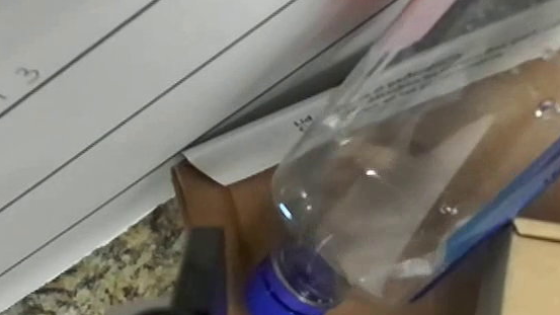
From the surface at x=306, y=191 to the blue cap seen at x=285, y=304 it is 4.9 cm.
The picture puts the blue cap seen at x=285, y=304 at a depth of 26.3 cm.
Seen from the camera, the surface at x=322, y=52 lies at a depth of 27.0 cm.
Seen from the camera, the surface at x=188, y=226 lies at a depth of 27.1 cm.
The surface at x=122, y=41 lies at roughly 20.8 cm from the camera.
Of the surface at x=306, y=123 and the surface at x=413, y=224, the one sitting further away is the surface at x=306, y=123.
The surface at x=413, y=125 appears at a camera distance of 21.4 cm.
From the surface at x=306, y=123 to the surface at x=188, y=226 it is 5.8 cm.
